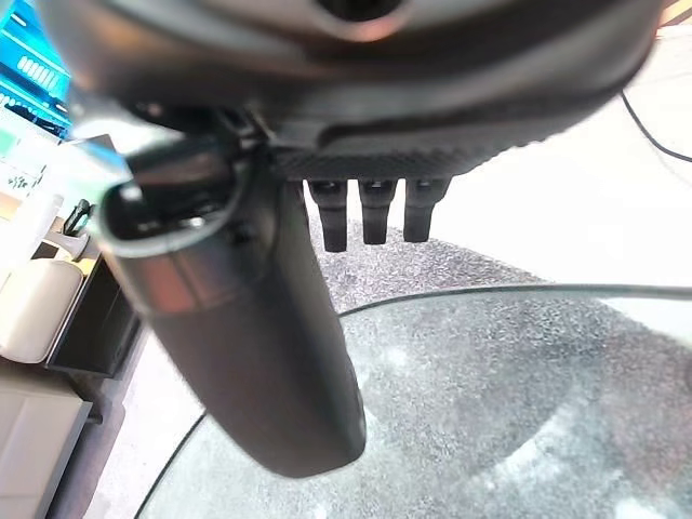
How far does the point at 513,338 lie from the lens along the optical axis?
45.1 centimetres

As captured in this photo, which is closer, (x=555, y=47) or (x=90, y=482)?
(x=555, y=47)

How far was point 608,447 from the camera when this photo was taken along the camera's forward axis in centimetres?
35.2

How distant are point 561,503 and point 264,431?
444mm

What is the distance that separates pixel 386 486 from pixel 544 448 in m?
0.21

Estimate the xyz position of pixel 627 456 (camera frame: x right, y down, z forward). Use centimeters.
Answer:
(29.8, 19.7, 33.9)

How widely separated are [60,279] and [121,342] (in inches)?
10.85

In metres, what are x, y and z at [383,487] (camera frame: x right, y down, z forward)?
(0.053, 0.302, 0.454)

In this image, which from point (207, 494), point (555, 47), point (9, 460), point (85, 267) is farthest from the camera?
point (85, 267)

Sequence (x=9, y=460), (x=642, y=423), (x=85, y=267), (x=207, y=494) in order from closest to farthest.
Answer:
(x=642, y=423) < (x=207, y=494) < (x=9, y=460) < (x=85, y=267)

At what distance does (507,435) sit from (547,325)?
0.15 m

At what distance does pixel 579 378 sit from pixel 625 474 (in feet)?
0.33

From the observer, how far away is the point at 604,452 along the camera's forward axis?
351mm

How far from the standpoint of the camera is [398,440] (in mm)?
472

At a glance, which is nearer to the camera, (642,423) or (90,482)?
(642,423)

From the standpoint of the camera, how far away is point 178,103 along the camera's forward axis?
0.04 m

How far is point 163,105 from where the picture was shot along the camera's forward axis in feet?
0.14

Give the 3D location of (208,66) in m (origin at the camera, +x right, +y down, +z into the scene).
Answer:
(-0.017, -0.025, 0.040)

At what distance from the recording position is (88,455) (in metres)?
0.97

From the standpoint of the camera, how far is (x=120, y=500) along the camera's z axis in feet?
2.64

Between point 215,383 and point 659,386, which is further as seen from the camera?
point 659,386

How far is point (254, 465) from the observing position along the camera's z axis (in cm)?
57.1

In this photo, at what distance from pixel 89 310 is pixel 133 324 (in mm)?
146
